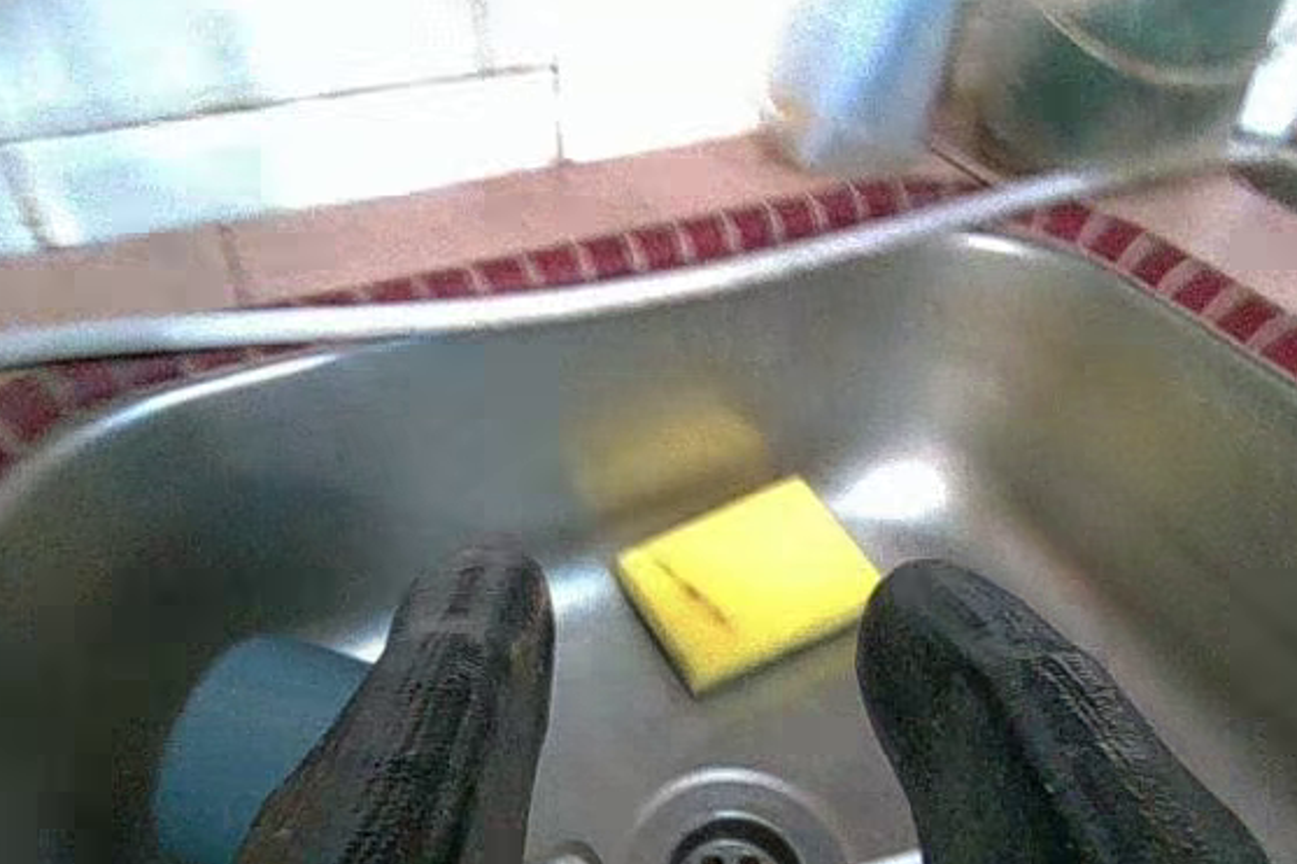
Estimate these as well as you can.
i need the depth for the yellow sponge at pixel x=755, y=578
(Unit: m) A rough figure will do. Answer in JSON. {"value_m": 0.40}
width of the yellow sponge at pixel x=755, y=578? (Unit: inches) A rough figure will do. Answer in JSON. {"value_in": 3}
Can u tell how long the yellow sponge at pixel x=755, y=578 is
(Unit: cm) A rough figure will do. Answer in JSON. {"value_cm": 10}
